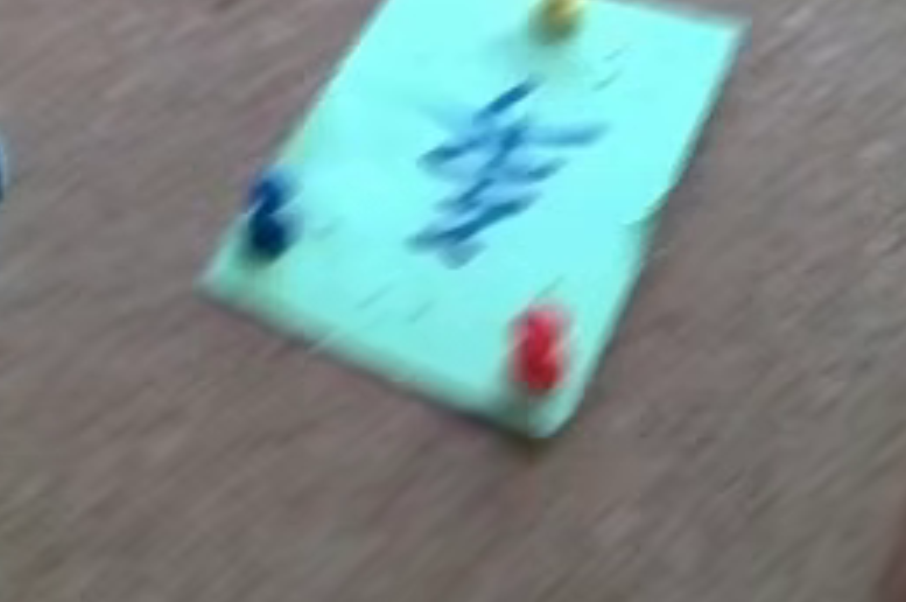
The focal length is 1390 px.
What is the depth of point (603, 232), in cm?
19.0
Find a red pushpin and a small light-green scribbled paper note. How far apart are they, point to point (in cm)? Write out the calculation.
Red pushpin: pixel (540, 327), depth: about 17.9 cm
Small light-green scribbled paper note: pixel (480, 169), depth: about 19.7 cm
Gap across the image: about 2.0 cm
Depth gap = 19.7 - 17.9 = 1.8 cm
Total distance = sqrt(gap across the image^2 + depth gap^2) = sqrt(2.0^2 + 1.8^2) = 2.7 cm
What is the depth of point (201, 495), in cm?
17.1
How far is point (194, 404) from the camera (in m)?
0.179
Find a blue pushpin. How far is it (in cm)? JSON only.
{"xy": [271, 225], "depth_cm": 19.3}
